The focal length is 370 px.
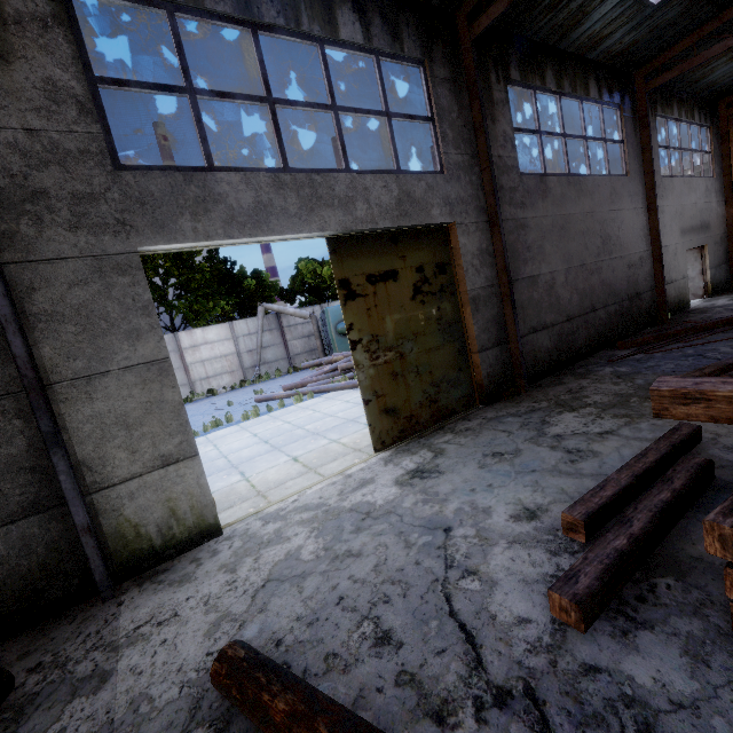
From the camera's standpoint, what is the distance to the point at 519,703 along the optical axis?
227 cm

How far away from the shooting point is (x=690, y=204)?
1395cm

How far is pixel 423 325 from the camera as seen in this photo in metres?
7.21

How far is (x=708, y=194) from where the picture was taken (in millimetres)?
14992

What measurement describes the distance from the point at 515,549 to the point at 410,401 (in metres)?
3.72

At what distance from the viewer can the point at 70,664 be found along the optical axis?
3361mm

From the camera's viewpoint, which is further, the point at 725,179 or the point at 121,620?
the point at 725,179

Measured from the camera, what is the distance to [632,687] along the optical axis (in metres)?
2.22

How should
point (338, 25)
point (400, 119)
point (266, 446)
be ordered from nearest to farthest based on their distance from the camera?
point (338, 25)
point (400, 119)
point (266, 446)

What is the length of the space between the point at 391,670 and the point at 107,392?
4120 millimetres

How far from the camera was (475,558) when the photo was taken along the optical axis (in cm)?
356

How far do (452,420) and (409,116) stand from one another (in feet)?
19.3

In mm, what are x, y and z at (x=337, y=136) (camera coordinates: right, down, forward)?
(-481, -3784, 6039)

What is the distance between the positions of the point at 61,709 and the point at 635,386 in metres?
9.09

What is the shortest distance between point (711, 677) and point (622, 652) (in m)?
0.44

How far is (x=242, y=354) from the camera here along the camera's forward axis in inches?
849

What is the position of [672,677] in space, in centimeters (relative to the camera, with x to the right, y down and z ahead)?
(186, 189, 223)

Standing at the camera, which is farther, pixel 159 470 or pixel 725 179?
pixel 725 179

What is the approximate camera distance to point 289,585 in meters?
3.76

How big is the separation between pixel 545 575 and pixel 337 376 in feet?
43.7

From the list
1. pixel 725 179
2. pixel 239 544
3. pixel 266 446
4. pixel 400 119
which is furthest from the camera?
pixel 725 179

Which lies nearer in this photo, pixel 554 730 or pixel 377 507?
pixel 554 730

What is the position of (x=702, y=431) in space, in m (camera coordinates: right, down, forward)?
(4.56, 0.88, 4.97)
